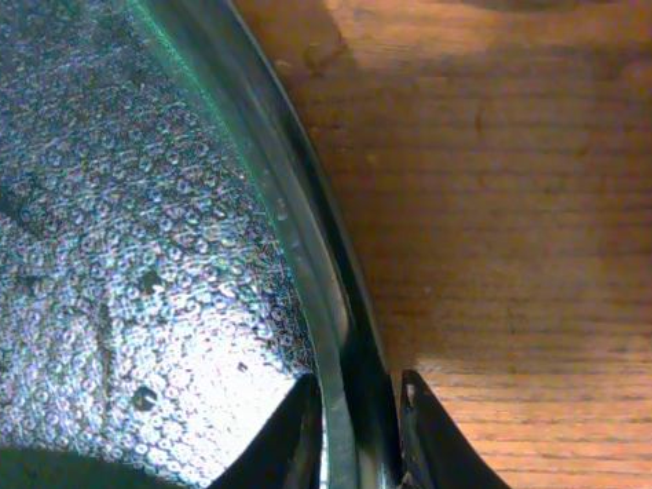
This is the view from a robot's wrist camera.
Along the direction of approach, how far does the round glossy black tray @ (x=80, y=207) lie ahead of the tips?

0.020 meters more.

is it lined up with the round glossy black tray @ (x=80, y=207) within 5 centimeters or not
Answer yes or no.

No.

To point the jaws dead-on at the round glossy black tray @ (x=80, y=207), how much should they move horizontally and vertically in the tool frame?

Go 0.059 meters to the left and 0.038 meters up.

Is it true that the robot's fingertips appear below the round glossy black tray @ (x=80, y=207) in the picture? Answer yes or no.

Yes.

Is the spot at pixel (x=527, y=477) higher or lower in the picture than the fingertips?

The spot at pixel (x=527, y=477) is lower in the picture.

